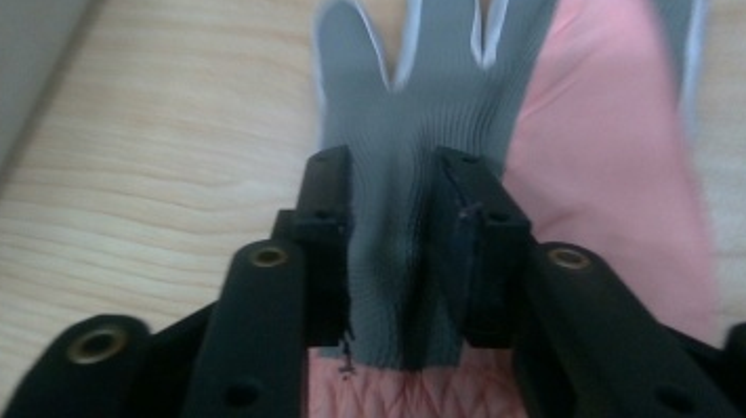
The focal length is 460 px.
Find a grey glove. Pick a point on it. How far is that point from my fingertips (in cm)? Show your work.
Where the fingertips would meet: pixel (381, 200), depth ≈ 11.2 cm
Grey glove: pixel (446, 106), depth ≈ 14.3 cm
Forward = object depth - fingertip depth = 14.3 - 11.2 = 3.1 cm
Right of the fingertips ≈ 2.3 cm
Down from the fingertips ≈ -2.7 cm
Distance = √(forward² + right² + down²) = √(3.1² + 2.3² + (-2.7)²) = 4.7 cm
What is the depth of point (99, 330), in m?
0.060
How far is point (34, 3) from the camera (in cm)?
20.4
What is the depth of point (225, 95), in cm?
18.9
